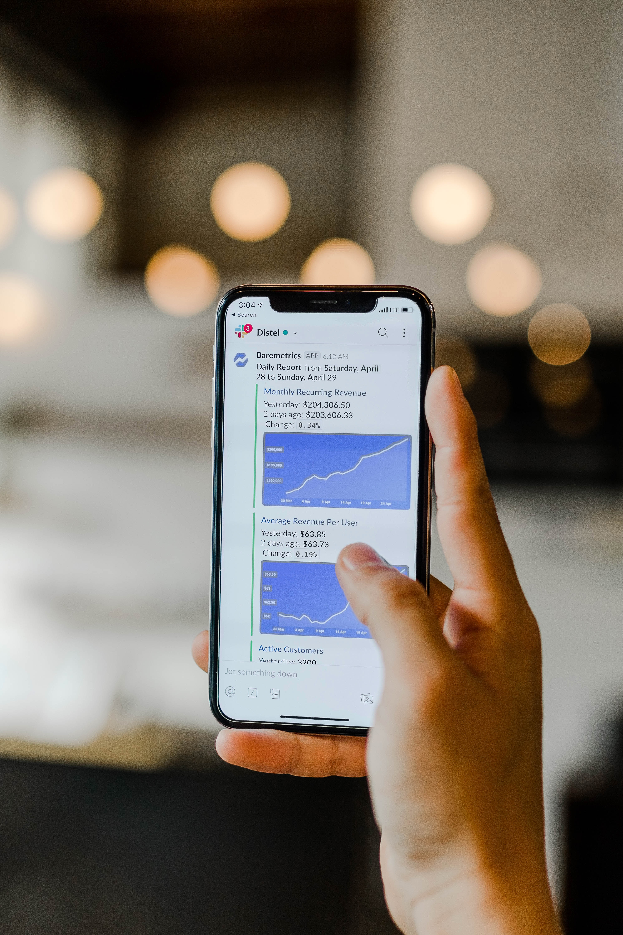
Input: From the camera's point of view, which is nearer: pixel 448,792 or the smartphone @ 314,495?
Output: Pixel 448,792
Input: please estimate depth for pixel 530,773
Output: About 0.227 m
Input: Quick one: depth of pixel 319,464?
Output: About 0.273 m
